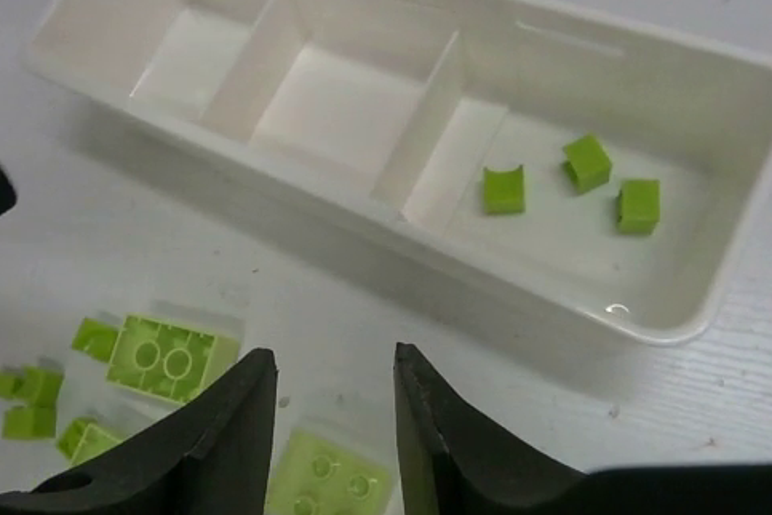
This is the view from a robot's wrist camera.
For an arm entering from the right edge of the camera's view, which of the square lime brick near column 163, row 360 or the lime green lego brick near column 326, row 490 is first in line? the lime green lego brick
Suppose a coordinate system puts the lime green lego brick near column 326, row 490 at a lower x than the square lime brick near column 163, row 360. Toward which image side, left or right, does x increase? left
